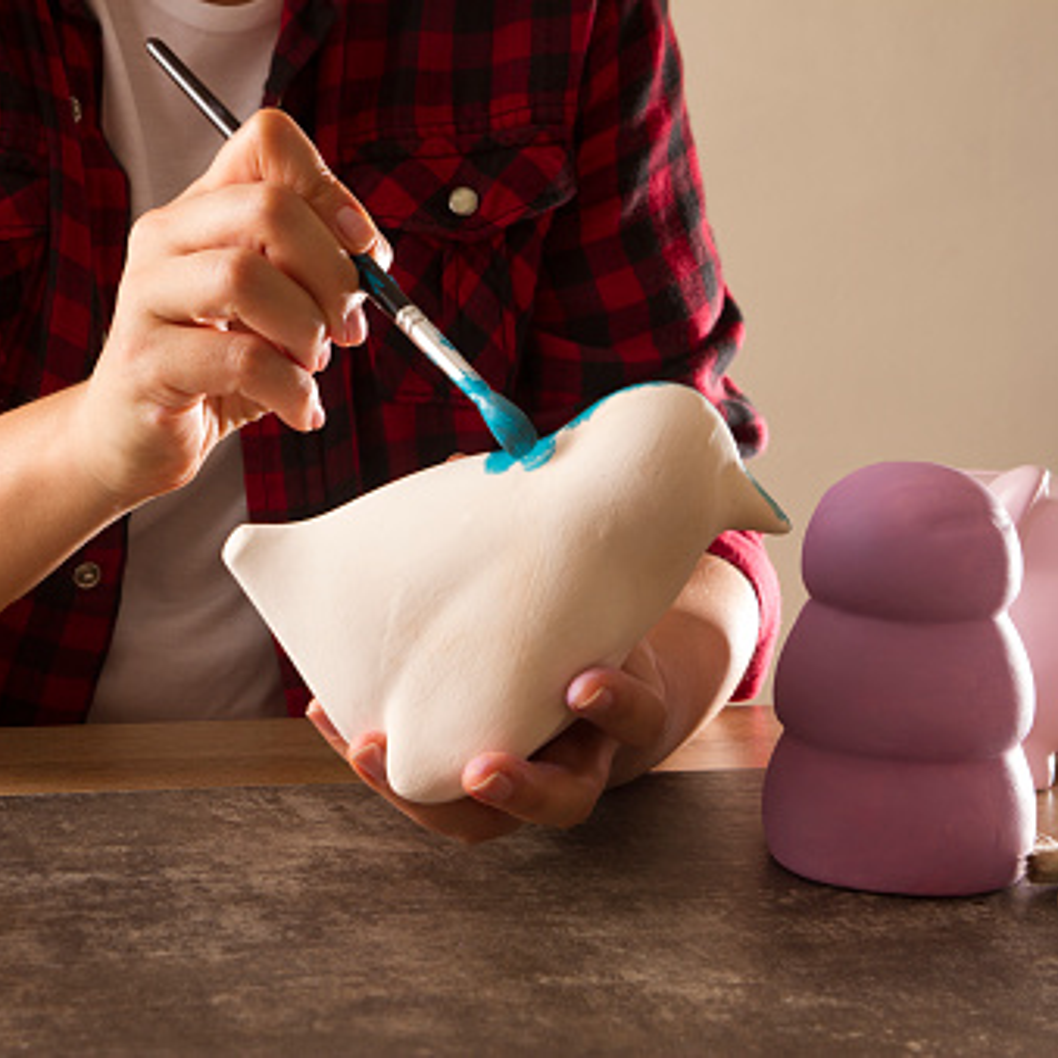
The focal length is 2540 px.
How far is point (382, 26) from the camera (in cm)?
113.0
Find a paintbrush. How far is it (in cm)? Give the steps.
Position in the image: (385, 291)
Endpoints: (148, 39), (532, 450)
Apparent size = √((532 − 148)² + (450 − 39)²) = 562 px
True size ≈ 17.4 cm
Distance from the camera = focal length × true size ÷ apparent size = 2540 × 17.4 ÷ 562 = 78.6 cm
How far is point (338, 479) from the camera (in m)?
1.128
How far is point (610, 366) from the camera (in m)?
1.130
